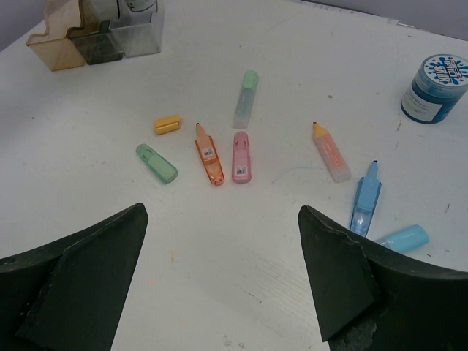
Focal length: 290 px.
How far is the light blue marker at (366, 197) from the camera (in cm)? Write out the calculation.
True size ~ 2.5 cm
Edges: (356, 195), (376, 200)
Size in the image = sqrt((376 - 356)**2 + (200 - 195)**2) = 21 px
Distance = focal length * true size / size in the image = 290 * 2.5 / 21 = 34.5 cm
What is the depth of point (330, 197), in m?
0.375
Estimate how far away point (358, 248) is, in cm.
8.9
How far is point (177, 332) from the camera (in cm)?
32.0
